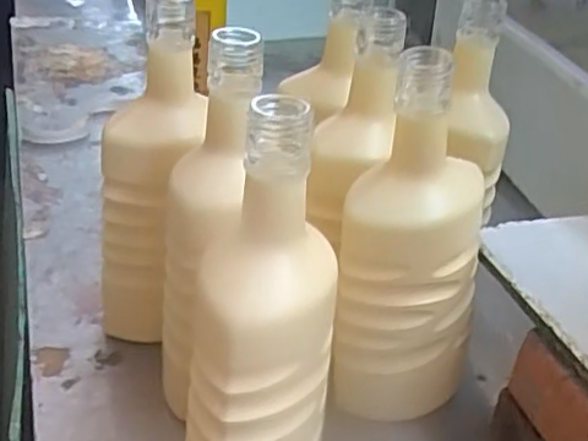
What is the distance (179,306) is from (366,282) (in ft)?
0.385

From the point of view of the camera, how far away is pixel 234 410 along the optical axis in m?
0.344

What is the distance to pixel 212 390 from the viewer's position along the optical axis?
343mm

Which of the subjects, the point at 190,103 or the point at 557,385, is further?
the point at 190,103

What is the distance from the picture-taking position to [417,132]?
391mm

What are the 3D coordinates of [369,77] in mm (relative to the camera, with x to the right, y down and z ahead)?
(50, -96, 475)

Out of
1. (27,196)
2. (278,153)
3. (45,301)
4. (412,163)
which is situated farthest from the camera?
(27,196)

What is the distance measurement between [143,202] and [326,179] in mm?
122

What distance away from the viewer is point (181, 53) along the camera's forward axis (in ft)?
1.445

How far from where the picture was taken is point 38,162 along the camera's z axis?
0.738 m

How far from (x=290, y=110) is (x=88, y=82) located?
2.121ft

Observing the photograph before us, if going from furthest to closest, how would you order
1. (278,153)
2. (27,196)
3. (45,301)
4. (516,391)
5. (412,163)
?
(27,196) > (45,301) > (516,391) > (412,163) > (278,153)

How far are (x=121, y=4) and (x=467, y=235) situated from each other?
0.829 metres

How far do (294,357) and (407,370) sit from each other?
14.7 centimetres

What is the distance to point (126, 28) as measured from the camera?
1016mm

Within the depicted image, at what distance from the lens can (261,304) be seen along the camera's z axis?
32.5 cm

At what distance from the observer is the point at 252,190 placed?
33.8 centimetres

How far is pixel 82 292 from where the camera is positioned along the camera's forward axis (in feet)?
1.908

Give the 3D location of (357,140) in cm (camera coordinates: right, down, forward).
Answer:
(4.2, -5.4, 47.5)

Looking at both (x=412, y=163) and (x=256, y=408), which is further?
(x=412, y=163)

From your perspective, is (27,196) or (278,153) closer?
(278,153)

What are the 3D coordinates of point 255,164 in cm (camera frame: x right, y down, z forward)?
(-1.8, -2.5, 32.4)

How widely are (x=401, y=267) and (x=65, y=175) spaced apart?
42.7 centimetres
